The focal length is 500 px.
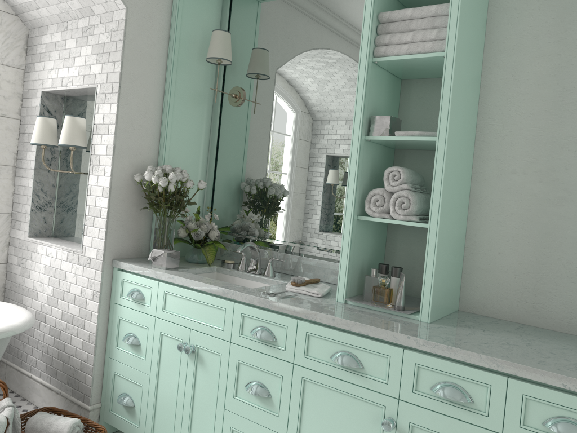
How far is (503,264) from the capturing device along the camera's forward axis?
2.54m

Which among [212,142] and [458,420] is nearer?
[458,420]

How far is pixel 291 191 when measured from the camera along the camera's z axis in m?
3.32

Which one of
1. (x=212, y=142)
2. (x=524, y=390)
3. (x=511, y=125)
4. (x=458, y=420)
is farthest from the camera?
(x=212, y=142)

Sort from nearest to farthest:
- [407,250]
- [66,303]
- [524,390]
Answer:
[524,390]
[407,250]
[66,303]

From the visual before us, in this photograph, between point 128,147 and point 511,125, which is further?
point 128,147

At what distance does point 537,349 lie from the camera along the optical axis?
2.03 metres

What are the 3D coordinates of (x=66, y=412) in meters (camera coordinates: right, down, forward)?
(-1.32, 1.29, 2.97)

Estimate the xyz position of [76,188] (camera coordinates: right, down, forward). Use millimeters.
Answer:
(-1564, -55, 3690)

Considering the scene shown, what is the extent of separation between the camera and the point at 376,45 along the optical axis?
8.50 ft

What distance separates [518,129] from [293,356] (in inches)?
62.6

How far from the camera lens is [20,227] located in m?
3.78

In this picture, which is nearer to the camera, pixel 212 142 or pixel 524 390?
pixel 524 390

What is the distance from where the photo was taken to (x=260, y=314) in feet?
8.25

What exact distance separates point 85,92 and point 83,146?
477 mm

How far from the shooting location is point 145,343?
3.02 metres

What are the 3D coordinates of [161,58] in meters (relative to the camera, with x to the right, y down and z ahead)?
(-0.86, -0.93, 3.41)

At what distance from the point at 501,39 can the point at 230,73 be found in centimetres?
188

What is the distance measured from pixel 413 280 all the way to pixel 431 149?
29.1 inches

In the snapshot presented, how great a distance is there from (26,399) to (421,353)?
302 cm

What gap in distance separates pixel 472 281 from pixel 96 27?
2828mm

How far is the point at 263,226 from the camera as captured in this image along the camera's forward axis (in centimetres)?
344

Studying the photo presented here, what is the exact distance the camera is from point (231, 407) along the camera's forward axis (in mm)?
2588
